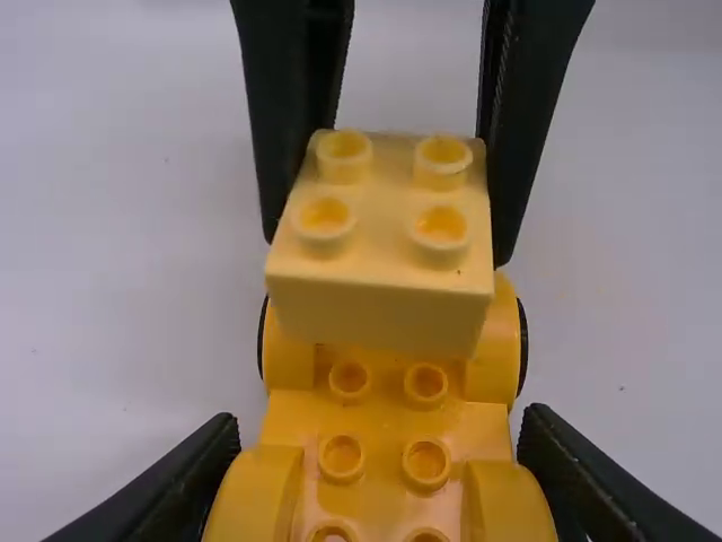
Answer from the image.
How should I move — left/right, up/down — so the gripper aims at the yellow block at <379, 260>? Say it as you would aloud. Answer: one millimetre right and forty-four millimetres up
